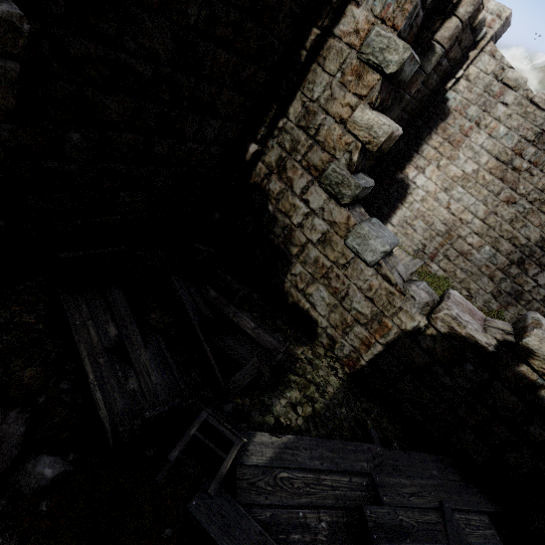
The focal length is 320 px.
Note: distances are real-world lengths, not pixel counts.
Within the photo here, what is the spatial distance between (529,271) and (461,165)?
183 inches

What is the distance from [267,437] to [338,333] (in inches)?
100

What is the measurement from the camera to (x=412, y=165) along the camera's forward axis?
12861 millimetres

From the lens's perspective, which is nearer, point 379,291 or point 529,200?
point 379,291

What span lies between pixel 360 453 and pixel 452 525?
1.45m

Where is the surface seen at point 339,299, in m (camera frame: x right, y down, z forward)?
(1.25, 0.49, 5.90)

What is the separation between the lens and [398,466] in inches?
189

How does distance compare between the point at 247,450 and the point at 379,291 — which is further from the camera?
the point at 379,291

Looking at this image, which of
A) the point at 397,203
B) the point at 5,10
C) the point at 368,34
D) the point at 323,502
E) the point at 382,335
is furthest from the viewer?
the point at 397,203

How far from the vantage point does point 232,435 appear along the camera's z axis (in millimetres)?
3597

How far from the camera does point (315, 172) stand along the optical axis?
5.56 m

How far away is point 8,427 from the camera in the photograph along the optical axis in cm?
302

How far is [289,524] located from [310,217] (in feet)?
14.4

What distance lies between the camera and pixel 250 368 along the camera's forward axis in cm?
471

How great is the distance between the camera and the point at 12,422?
10.1 feet

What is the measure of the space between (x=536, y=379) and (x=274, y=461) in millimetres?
3843

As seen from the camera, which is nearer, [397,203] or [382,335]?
[382,335]

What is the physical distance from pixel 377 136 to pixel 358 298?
2.72m

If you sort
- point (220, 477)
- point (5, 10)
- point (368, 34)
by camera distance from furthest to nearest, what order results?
1. point (368, 34)
2. point (220, 477)
3. point (5, 10)

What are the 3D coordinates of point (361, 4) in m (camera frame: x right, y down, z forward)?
(1.34, -4.03, 4.56)

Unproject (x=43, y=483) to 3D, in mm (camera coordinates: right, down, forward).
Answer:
(-2085, 1915, 3036)

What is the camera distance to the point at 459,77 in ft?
36.5

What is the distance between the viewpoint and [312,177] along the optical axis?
5609 millimetres
